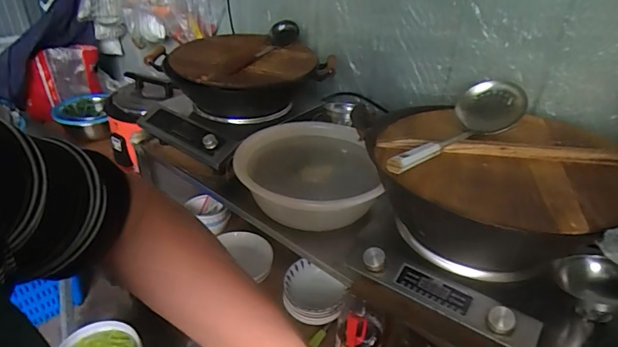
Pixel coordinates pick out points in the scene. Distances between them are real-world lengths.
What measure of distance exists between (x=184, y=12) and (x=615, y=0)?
90.2 centimetres

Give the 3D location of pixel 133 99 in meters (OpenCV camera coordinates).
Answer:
(-0.475, -0.200, 1.179)

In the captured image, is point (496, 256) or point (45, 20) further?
point (45, 20)

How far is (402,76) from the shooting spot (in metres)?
1.022

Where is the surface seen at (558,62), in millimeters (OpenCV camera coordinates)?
(472, -211, 822)

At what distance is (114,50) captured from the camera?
142.1 centimetres

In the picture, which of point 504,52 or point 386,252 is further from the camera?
point 504,52

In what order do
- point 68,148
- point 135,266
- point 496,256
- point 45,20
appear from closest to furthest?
point 68,148, point 135,266, point 496,256, point 45,20

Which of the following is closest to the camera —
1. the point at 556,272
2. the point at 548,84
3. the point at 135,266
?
the point at 135,266

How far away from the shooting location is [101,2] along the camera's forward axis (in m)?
1.196

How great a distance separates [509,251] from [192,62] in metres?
0.688

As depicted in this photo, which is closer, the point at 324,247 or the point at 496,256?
the point at 496,256

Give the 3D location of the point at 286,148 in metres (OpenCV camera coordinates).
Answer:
(-0.054, -0.060, 1.028)

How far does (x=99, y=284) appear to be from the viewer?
1.585 meters

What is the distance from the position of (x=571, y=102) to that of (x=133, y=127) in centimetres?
100.7

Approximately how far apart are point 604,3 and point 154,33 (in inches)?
41.24

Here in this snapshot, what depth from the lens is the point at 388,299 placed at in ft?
2.589

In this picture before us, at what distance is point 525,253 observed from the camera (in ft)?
2.130

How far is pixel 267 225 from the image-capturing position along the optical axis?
926 mm

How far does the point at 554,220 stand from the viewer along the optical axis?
58.3 cm

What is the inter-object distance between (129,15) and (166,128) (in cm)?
40.8

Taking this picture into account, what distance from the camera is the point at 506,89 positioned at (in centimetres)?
82.3

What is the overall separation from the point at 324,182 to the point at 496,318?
1.413 ft
